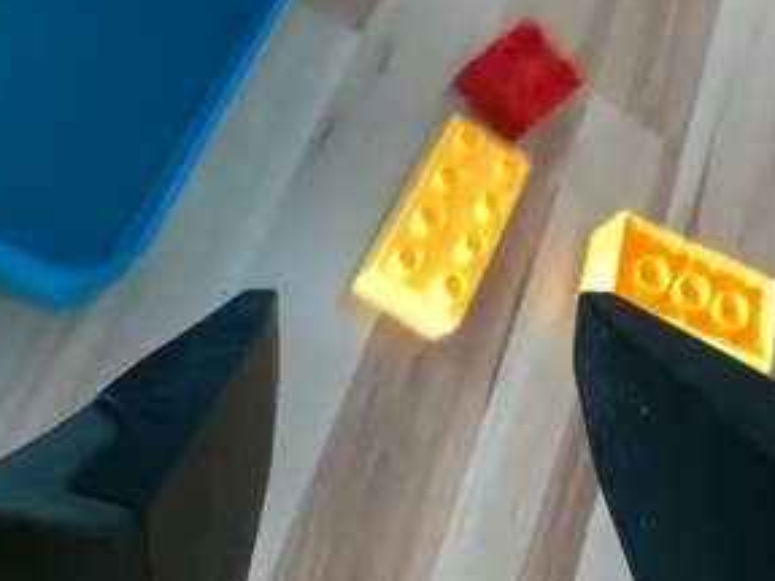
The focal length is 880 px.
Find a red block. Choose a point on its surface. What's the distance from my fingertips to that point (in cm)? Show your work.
Where the fingertips would meet: pixel (443, 337), depth ≈ 11.0 cm
Red block: pixel (514, 82), depth ≈ 30.0 cm
Ahead = object depth - fingertip depth = 30.0 - 11.0 = 19.0 cm
Right of the fingertips ≈ 4.2 cm
Down from the fingertips ≈ -5.4 cm
Distance = √(ahead² + right² + down²) = √(19.0² + 4.2² + (-5.4)²) = 20.2 cm
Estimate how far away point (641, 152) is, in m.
0.331
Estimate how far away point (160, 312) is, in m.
0.252
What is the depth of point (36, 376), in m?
0.235
